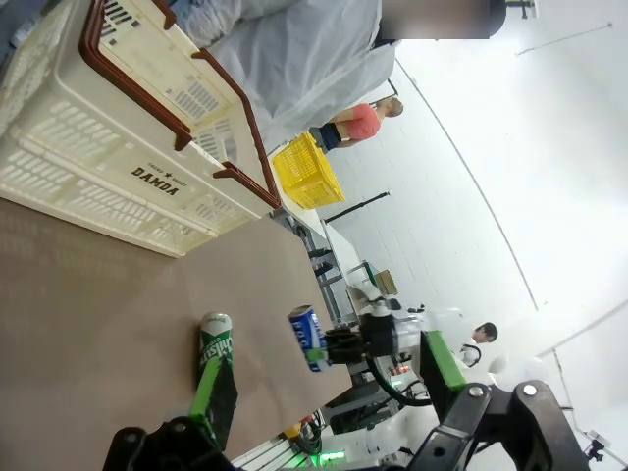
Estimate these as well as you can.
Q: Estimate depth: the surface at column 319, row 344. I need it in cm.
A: roughly 67.3cm
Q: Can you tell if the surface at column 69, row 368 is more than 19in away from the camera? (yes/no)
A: no
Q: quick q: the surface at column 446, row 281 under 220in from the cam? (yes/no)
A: yes
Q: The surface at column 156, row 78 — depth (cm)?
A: roughly 49.5cm
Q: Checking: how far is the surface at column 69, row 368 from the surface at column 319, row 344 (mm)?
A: roughly 468mm
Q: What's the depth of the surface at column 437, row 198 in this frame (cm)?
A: roughly 445.0cm
